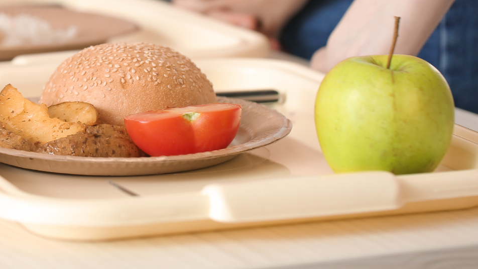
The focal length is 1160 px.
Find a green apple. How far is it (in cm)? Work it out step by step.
Location: (384, 115)
Edges: (315, 114), (452, 116)
Size in the image = sqrt((452 - 315)^2 + (116 - 114)^2) = 137 px
True size: about 7.5 cm
Depth = focal length * true size / size in the image = 1160 * 7.5 / 137 = 63.5 cm
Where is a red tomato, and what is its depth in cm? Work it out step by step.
Location: (185, 128)
Edges: (129, 134), (240, 123)
Size in the image = sqrt((240 - 129)^2 + (134 - 123)^2) = 112 px
True size: about 6.2 cm
Depth = focal length * true size / size in the image = 1160 * 6.2 / 112 = 64.2 cm
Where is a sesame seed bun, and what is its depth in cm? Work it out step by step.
Location: (128, 80)
Edges: (48, 80), (209, 81)
Size in the image = sqrt((209 - 48)^2 + (81 - 80)^2) = 161 px
True size: about 9.7 cm
Depth = focal length * true size / size in the image = 1160 * 9.7 / 161 = 69.9 cm
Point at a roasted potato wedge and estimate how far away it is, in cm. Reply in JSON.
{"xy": [31, 118], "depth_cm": 65.7}
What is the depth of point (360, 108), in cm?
63.0
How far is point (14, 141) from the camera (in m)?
0.64
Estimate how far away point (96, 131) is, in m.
0.65
